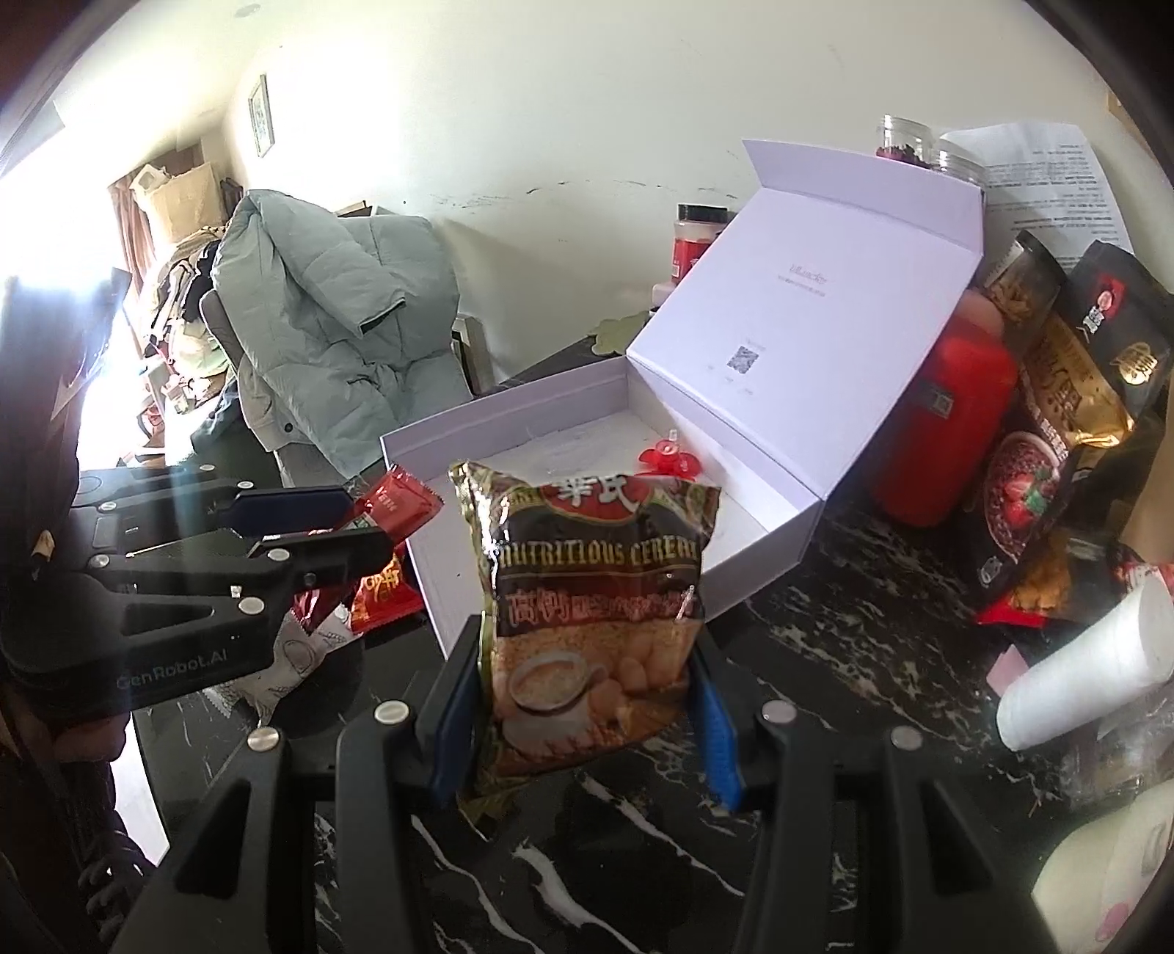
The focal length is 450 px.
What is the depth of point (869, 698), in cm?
20.5
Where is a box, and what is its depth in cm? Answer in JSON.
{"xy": [789, 343], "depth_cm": 27.5}
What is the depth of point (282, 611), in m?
0.105
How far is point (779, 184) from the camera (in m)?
0.303
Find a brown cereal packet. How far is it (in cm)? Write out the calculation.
Pixel: (588, 568)
Endpoints: (482, 627), (702, 609)
Apparent size = √((702 - 482)² + (627 - 609)²) = 221 px
Physical size ≈ 4.9 cm
Distance = focal length × physical size / apparent size = 450 × 4.9 / 221 = 10.0 cm
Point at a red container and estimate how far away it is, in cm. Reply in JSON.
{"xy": [952, 409], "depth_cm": 21.5}
